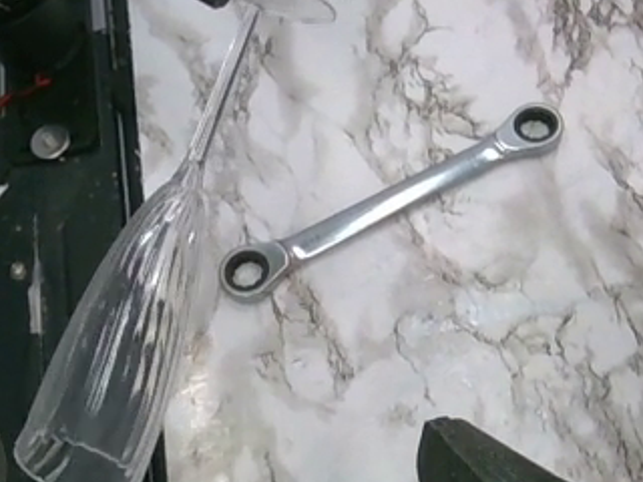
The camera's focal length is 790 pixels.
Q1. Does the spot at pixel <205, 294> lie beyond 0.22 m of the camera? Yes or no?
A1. Yes.

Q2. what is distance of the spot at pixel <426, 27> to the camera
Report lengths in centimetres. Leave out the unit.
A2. 56.9

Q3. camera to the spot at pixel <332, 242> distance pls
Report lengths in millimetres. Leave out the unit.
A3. 496

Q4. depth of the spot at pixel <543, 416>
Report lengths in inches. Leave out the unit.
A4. 17.2

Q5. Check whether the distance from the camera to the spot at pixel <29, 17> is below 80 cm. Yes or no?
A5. Yes.

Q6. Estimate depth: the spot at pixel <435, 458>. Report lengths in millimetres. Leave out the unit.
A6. 139

